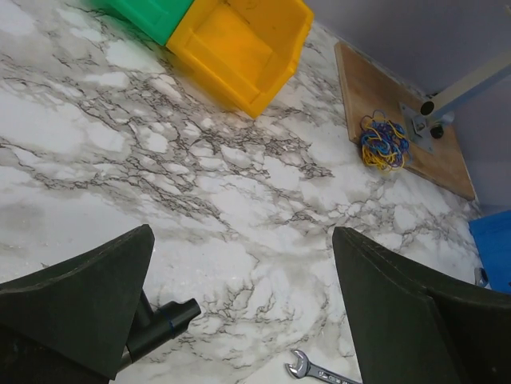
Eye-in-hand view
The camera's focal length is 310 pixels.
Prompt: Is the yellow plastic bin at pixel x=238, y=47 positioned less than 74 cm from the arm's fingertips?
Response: Yes

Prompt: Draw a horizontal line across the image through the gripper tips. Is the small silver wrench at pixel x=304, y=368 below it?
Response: Yes

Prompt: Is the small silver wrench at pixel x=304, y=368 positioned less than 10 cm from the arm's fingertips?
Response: No

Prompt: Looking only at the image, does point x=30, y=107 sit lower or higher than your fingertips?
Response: Higher

